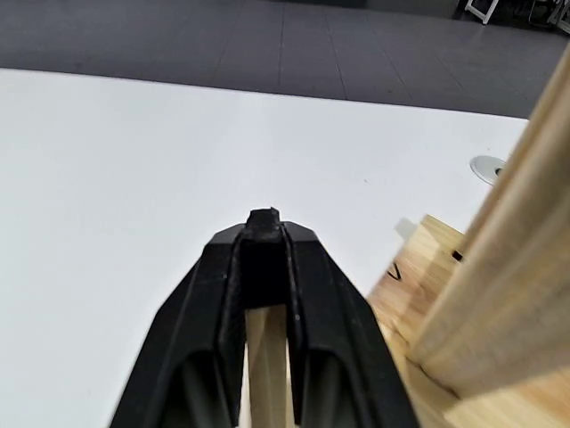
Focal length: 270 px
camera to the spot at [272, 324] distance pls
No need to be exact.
~0.08 metres
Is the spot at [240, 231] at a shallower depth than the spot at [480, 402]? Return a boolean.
true
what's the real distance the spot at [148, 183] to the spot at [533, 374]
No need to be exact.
~0.31 metres
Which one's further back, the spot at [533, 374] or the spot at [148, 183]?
the spot at [148, 183]
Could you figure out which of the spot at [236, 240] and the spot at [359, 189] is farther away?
the spot at [359, 189]
